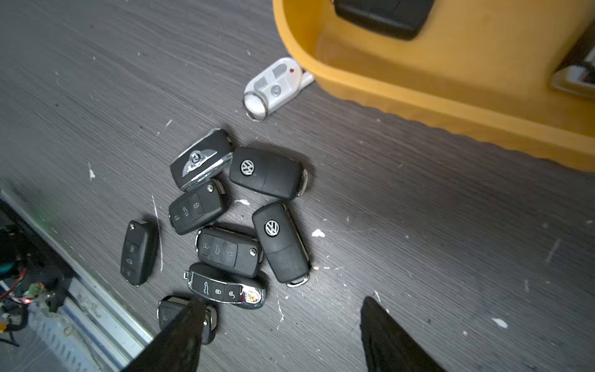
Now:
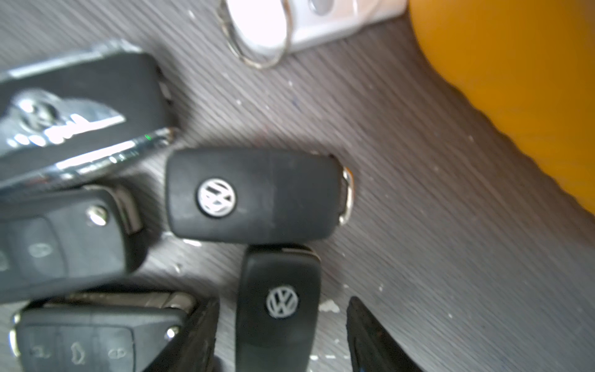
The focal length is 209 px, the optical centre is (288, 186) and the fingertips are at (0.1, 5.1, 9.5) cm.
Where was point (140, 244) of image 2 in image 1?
[225, 198]
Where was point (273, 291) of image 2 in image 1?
[267, 223]
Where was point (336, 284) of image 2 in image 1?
[319, 218]
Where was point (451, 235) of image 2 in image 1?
[385, 179]
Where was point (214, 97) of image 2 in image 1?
[246, 138]
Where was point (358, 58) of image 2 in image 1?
[303, 103]
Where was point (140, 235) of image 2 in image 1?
[224, 196]
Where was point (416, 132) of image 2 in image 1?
[342, 126]
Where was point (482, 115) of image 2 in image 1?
[372, 107]
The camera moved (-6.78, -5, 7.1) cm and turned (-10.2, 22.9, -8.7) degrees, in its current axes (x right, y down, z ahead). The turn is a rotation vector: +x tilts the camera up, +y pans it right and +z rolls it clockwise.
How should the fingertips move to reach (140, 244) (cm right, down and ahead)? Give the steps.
Same point in image 1: (225, 198)
Lens distortion: small
Without the rotation = (225, 198) rotated by (10.2, -22.9, 8.7) degrees = (115, 139)
Disparity in y = 139 − 244 = -105 px
Pixels from centre = 139 − 186 = -47 px
Depth = (focal length × move down − pixels from centre × move ahead) / disparity = (209 × (-5) − (-47) × 7.1) / (-105) = (-1045 − (-333.7)) / (-105) = -711.3 / (-105) = 6.8 cm
Right of the camera ≈ -4.9 cm
Down from the camera ≈ 1.7 cm
From the fingertips = (right, down, depth) − fingertips = (-4.9, 1.7, 6.8) − (0.1, 5.1, 9.5) = (-5.0, -3.4, -2.7) cm
Between the fingers? no
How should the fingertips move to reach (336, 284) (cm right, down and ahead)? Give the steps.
Same point in image 1: (319, 218)
Lens distortion: small
Without the rotation = (319, 218) rotated by (10.2, -22.9, 8.7) degrees = (232, 178)
Disparity in y = 178 − 284 = -106 px
Pixels from centre = 178 − 186 = -8 px
Depth = (focal length × move down − pixels from centre × move ahead) / disparity = (209 × (-5) − (-8) × 7.1) / (-106) = (-1045 − (-56.8)) / (-106) = -988.2 / (-106) = 9.3 cm
Right of the camera ≈ 2.1 cm
Down from the camera ≈ 4.0 cm
From the fingertips = (right, down, depth) − fingertips = (2.1, 4.0, 9.3) − (0.1, 5.1, 9.5) = (2.0, -1.1, -0.2) cm
Between the fingers? maybe
